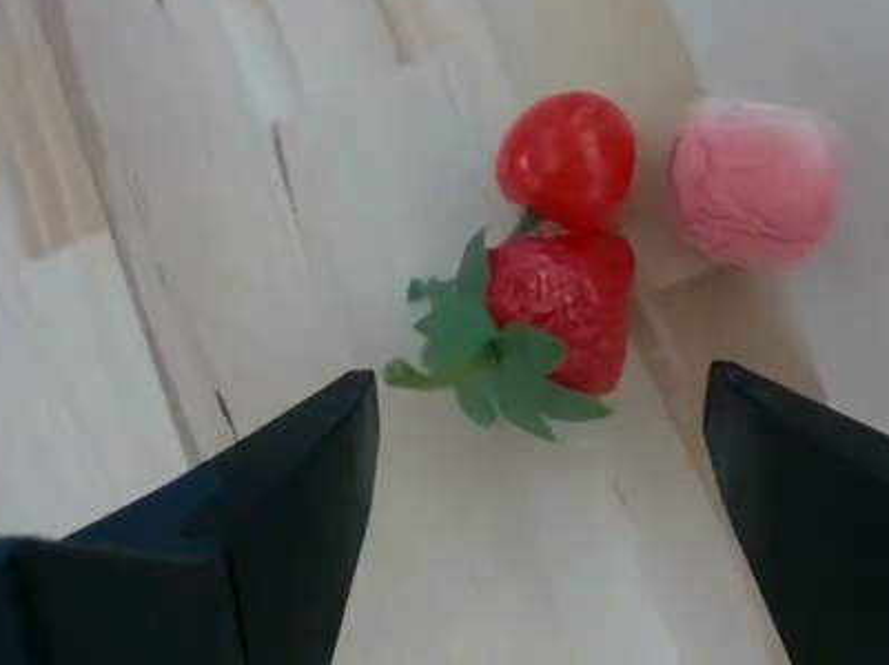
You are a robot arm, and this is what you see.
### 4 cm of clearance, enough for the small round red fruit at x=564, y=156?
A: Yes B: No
A

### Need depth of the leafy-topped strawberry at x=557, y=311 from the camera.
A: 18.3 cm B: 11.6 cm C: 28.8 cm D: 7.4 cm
B

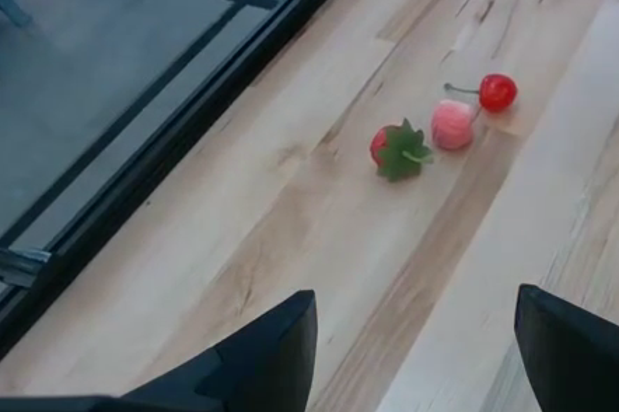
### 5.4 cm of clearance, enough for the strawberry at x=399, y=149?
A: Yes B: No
A

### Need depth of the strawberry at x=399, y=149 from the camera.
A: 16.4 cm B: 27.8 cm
B

